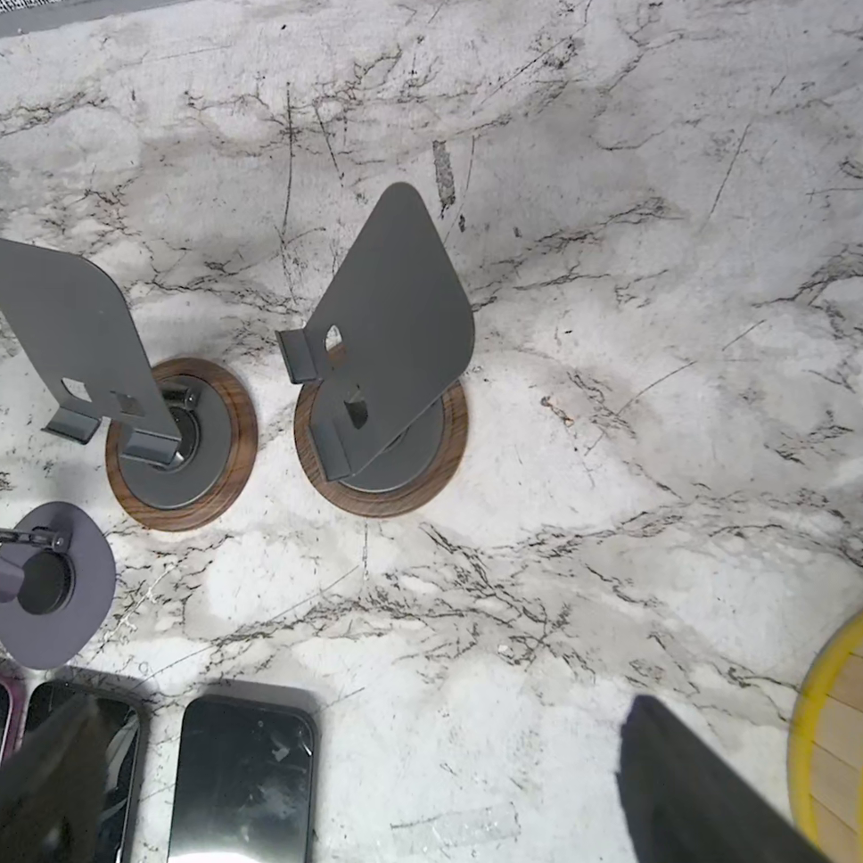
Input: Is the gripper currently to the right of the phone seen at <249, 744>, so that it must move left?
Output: yes
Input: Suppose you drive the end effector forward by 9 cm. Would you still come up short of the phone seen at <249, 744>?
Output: yes
